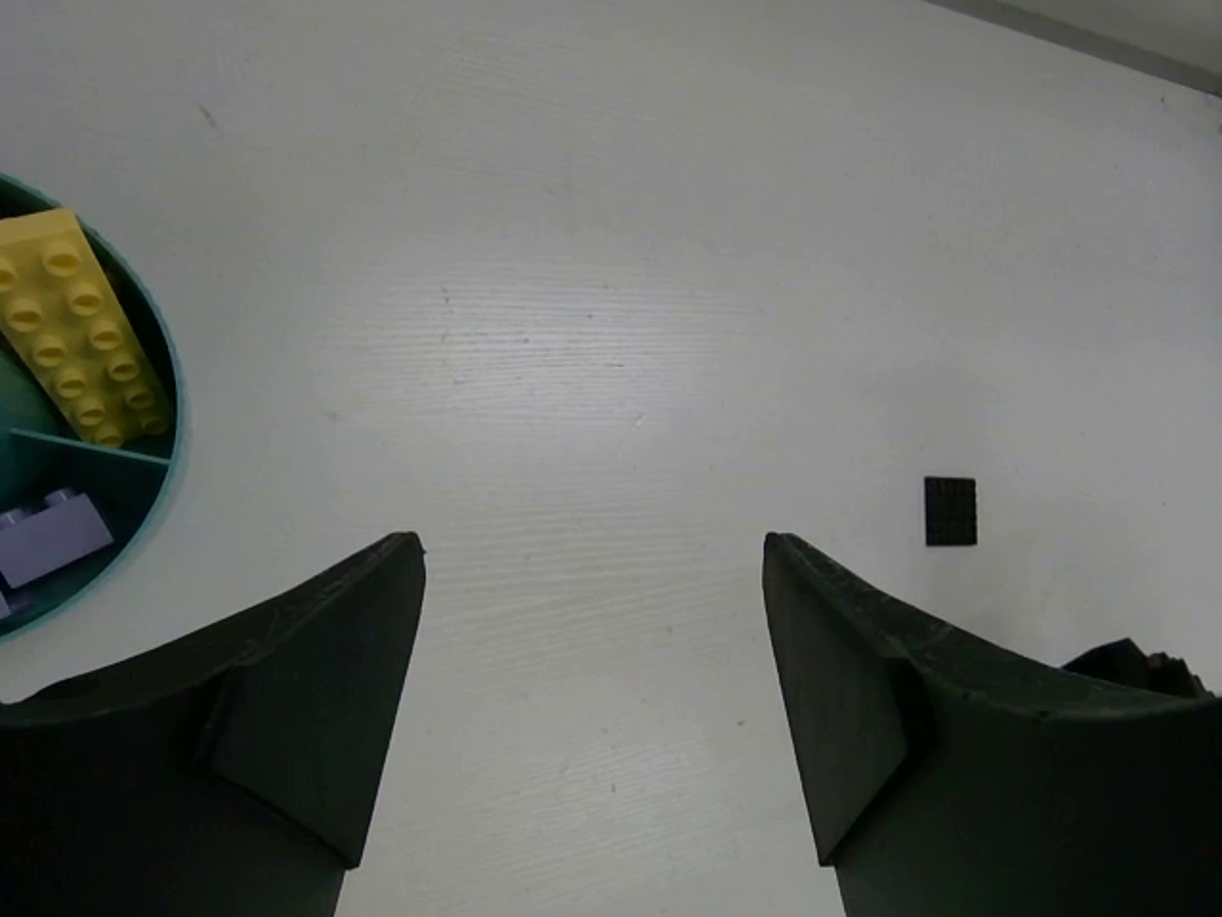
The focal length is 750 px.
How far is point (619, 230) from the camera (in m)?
0.417
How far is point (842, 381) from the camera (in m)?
0.483
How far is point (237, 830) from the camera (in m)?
0.079
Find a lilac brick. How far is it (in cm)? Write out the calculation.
Pixel: (41, 543)
Edge pixels: (37, 513), (61, 567)
Span in pixels = sqrt((61 - 37)^2 + (567 - 513)^2) = 59 px
True span: about 1.9 cm
Distance from the camera = focal length * true span / span in pixels = 750 * 1.9 / 59 = 24.2 cm
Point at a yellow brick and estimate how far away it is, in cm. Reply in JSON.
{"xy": [65, 325], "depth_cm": 22.9}
